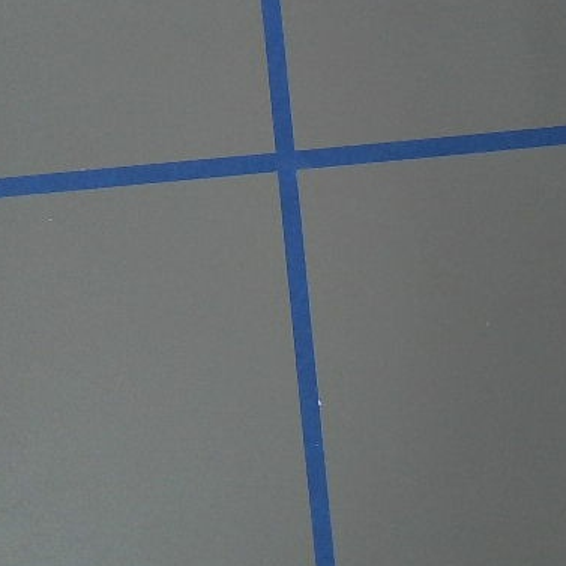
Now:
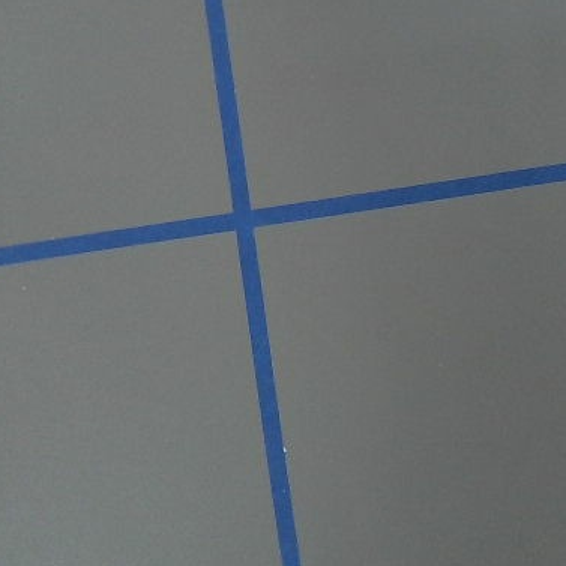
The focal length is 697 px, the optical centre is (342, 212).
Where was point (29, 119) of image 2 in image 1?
[62, 41]
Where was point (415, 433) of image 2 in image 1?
[454, 392]
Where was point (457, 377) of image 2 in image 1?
[501, 337]
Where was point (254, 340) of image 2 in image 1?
[292, 287]
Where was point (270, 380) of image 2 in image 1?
[307, 330]
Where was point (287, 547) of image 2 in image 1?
[316, 502]
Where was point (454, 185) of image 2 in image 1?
[510, 136]
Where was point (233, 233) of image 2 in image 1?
[274, 174]
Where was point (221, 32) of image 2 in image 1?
out of view
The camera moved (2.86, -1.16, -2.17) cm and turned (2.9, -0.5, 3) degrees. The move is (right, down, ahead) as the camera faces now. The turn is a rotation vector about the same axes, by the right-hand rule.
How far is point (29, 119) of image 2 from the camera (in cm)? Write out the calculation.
Same point in image 1: (62, 41)
Lens distortion: small
Corrected for the turn = (62, 41) rotated by (-2.9, 0.5, -3) degrees = (64, 93)
Shift in x = 64 − 29 = 35 px
Pixels from centre = 64 − 342 = -278 px
Depth = (focal length × move right − pixels from centre × move ahead) ÷ shift = (697 × 2.86 − (-278) × (-2.17)) ÷ 35 = (1993.42 − 603.26) ÷ 35 = 1390.16 ÷ 35 = 39.7 cm
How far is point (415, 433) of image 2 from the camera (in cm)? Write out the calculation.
Same point in image 1: (454, 392)
Lens distortion: small
Corrected for the turn = (454, 392) rotated by (-2.9, 0.5, -3) degrees = (472, 424)
Shift in x = 472 − 415 = 57 px
Pixels from centre = 472 − 342 = 130 px
Depth = (focal length × move right − pixels from centre × move ahead) ÷ shift = (697 × 2.86 − 130 × (-2.17)) ÷ 57 = (1993.42 − (-282.1)) ÷ 57 = 2275.52 ÷ 57 = 39.9 cm
